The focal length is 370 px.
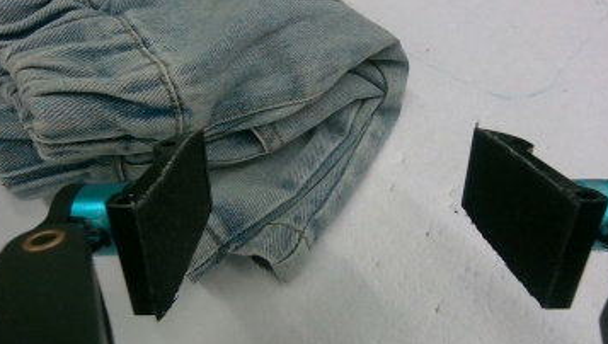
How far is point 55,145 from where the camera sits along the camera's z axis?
0.123m

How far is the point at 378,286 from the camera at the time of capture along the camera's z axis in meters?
0.150

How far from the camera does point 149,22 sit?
15.3 cm

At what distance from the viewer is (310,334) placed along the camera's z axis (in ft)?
0.458

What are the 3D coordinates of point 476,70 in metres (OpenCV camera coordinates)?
(0.110, -0.065, 0.235)

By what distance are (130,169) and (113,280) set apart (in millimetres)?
47

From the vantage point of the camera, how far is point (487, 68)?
0.772ft

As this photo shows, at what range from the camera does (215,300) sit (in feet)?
0.483

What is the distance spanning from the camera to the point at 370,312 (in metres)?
0.144

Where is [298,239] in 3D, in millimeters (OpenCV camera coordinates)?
(-2, 26, 143)

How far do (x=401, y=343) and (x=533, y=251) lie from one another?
0.239 ft

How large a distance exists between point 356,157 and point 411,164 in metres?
0.034

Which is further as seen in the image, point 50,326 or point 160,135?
point 160,135

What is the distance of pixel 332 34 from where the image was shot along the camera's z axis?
16.7 centimetres

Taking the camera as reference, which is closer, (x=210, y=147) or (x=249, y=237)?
(x=249, y=237)

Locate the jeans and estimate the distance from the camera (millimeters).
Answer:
(186,57), 136 millimeters

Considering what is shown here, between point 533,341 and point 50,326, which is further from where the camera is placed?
point 533,341

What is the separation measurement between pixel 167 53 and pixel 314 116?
6.8cm
